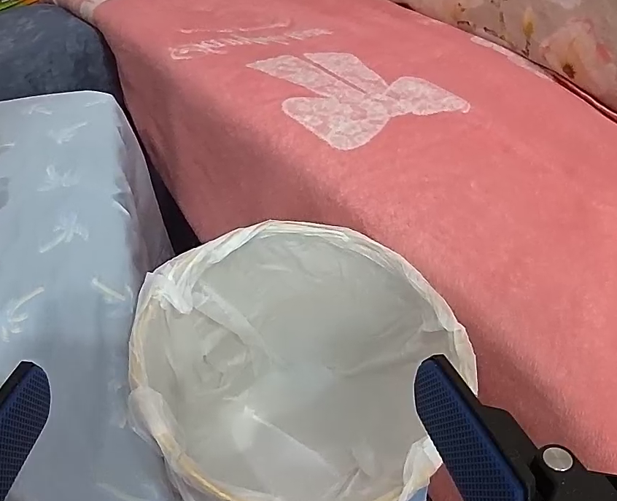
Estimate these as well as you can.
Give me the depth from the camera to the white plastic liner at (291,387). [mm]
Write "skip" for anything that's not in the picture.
503 millimetres
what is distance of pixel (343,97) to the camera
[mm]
528 millimetres
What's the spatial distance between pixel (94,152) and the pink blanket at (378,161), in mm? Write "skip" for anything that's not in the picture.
303 millimetres
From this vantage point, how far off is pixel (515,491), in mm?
69 millimetres
